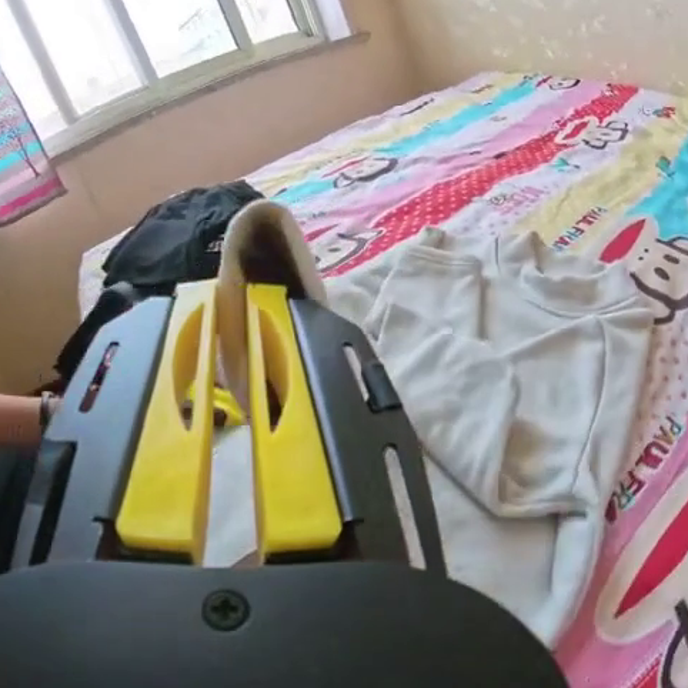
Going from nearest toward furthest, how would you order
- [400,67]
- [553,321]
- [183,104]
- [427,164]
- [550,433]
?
[550,433]
[553,321]
[427,164]
[183,104]
[400,67]

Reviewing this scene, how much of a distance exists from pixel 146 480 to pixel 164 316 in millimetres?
45

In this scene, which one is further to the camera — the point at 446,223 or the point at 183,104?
the point at 183,104

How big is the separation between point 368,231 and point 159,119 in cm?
100.5

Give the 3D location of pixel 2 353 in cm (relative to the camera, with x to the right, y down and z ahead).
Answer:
(-130.7, 6.8, 116.8)

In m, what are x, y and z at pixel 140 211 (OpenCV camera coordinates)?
(-0.706, -0.470, 1.235)

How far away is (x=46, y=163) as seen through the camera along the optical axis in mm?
939

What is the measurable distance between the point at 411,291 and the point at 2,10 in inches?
65.93

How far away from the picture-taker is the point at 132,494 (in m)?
0.060

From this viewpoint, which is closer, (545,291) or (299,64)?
(545,291)

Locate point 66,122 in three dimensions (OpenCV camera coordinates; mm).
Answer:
(-985, -829, 1079)

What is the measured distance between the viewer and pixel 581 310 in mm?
408

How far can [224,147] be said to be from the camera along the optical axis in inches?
51.37

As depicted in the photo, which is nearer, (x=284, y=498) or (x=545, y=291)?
(x=284, y=498)

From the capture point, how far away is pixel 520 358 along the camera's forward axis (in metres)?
0.367

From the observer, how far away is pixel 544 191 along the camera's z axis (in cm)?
61.0

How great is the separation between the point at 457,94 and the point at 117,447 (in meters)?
1.475

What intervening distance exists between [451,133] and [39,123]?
4.618 feet

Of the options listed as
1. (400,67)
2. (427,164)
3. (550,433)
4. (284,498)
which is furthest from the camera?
(400,67)

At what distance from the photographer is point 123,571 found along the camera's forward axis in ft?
0.149

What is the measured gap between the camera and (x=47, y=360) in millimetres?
1297

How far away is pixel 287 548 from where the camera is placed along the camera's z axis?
0.063m

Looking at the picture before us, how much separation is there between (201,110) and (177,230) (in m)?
0.822
